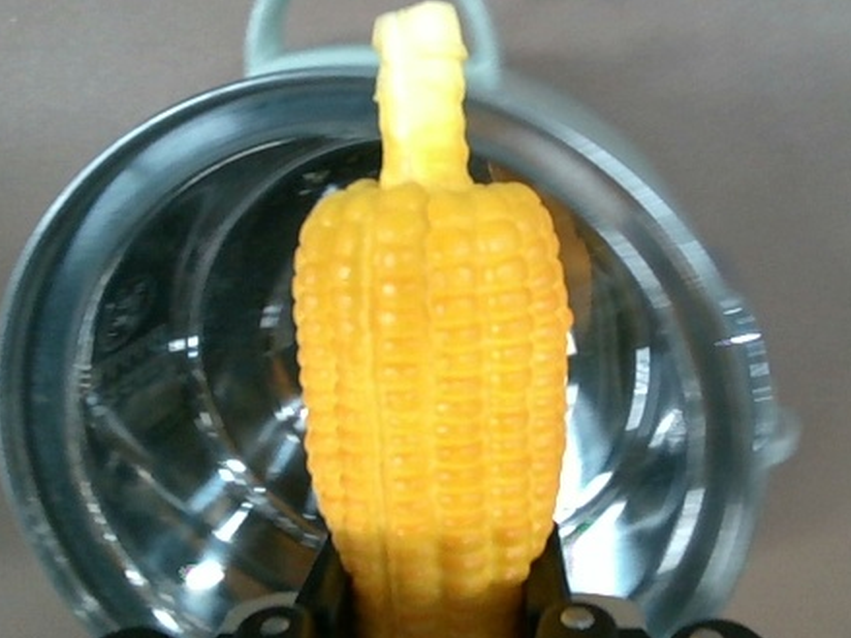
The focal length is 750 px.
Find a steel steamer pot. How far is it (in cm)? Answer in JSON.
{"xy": [148, 412], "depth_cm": 27.9}
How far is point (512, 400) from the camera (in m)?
0.12
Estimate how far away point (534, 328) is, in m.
0.13
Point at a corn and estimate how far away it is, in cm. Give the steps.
Position in the image: (433, 315)
Edges: (301, 373), (565, 373)
Span in the image = 565 − 301 = 264 px
Physical span ≈ 4.5 cm
Depth = focal length × physical span ÷ span in the image = 750 × 4.5 ÷ 264 = 12.8 cm
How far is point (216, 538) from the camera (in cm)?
28.1
